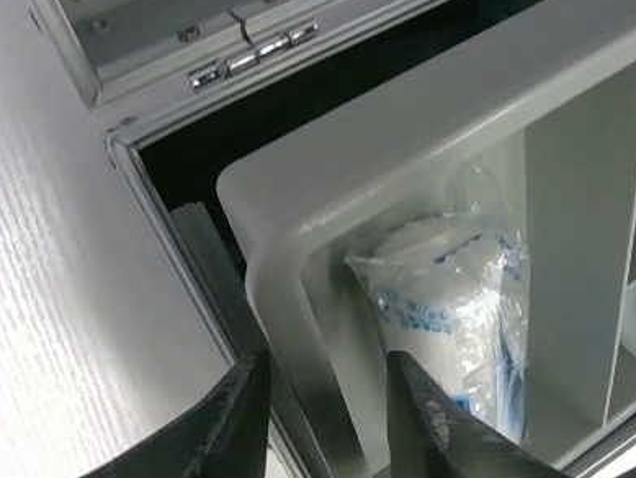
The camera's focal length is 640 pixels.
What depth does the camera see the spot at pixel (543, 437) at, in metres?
0.239 metres
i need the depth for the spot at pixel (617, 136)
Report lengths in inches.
6.3 inches
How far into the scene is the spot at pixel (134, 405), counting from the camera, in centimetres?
26.5 centimetres
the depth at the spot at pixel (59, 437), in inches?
10.1 inches
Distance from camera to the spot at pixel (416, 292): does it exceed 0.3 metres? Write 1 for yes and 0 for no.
0
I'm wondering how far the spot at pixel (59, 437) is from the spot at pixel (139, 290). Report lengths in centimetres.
6.9 centimetres
